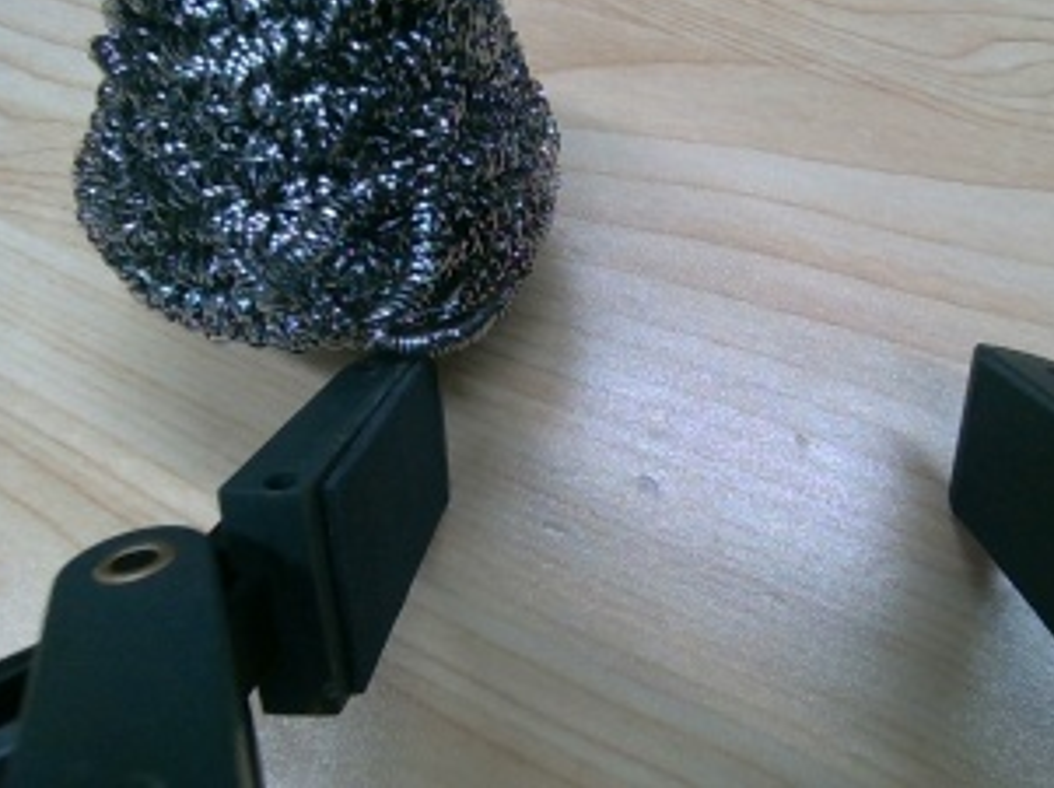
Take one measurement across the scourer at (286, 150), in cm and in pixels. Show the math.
Physical size ~ 5.4 cm
Endpoints: (82, 150), (555, 150)
Size in the image = 555 - 82 = 473 px
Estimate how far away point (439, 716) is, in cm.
9.5
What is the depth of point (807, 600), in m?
0.102
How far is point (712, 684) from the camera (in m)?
0.097
